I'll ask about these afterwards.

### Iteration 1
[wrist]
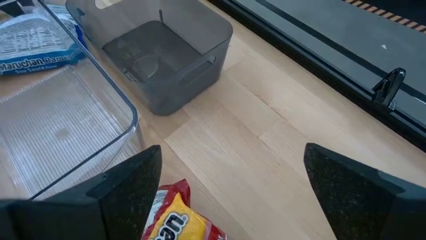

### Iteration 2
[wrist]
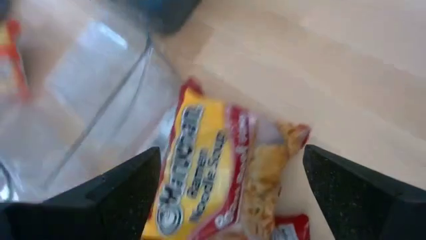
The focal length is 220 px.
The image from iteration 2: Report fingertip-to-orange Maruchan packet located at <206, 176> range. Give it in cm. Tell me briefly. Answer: Estimated at 5.5cm.

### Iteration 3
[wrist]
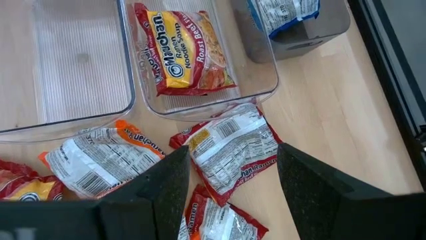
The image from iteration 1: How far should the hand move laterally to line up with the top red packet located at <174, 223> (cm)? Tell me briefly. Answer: Roughly 4.3cm to the left.
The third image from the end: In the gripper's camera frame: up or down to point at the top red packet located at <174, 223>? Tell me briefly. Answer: Down, in the image.
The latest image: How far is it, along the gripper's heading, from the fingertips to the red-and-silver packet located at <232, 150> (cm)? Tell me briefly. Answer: About 17.1cm along the axis.
